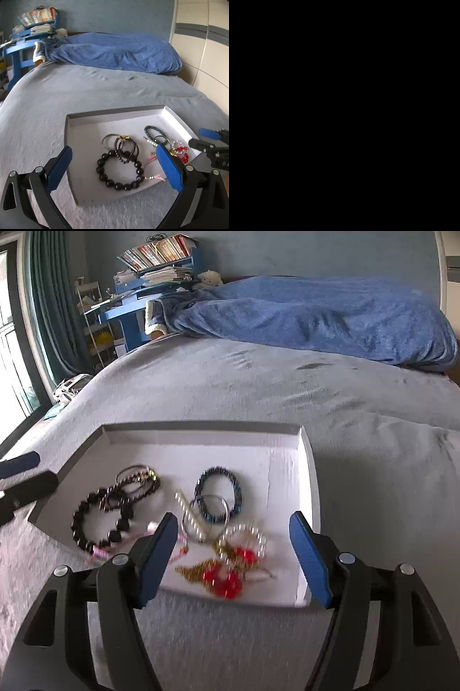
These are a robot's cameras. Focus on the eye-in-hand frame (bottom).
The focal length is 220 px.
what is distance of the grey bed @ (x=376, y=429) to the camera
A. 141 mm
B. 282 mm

B

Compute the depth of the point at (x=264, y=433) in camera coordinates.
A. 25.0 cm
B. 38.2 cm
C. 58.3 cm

A

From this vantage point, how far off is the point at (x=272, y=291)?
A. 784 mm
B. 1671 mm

A

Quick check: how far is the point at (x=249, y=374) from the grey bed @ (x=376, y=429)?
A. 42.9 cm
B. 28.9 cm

B

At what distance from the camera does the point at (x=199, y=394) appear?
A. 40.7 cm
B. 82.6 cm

A

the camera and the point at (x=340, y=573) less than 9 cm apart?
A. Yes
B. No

A

